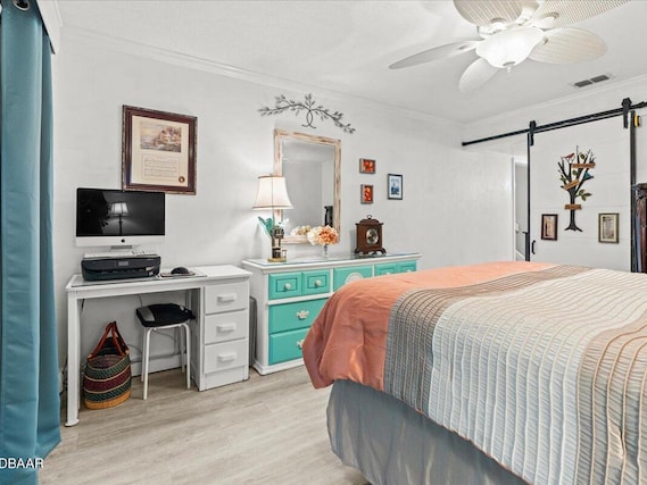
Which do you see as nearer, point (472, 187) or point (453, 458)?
point (453, 458)

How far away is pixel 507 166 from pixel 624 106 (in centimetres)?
180

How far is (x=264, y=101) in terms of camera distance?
3262 mm

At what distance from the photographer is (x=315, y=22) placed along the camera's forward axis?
2.38m

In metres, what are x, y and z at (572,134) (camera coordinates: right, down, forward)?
(2.52, -1.10, 3.79)

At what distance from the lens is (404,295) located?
55.0 inches

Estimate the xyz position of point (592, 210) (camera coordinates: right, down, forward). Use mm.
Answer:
(2642, -312, 3671)

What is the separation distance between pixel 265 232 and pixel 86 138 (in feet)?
4.96

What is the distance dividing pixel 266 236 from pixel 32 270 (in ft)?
6.25

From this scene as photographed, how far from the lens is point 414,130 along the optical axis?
4308 millimetres

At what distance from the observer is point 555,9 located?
69.4 inches

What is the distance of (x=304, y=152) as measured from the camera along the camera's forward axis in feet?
11.5

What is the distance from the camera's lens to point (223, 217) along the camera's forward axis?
3092 mm

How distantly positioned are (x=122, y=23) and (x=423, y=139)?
3.22 meters

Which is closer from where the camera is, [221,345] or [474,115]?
[221,345]

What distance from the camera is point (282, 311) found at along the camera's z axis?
2.89 metres

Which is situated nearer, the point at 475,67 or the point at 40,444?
the point at 40,444

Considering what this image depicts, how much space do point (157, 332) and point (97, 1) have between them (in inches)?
88.5

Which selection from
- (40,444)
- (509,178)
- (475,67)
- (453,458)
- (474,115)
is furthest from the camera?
(509,178)

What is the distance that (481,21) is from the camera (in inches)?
70.6

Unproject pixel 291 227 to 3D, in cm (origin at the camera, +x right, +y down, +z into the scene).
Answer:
(-30, -14, 342)

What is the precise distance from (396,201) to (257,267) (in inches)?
78.3

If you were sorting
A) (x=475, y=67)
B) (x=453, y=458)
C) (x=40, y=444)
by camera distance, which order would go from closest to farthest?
(x=453, y=458) < (x=40, y=444) < (x=475, y=67)
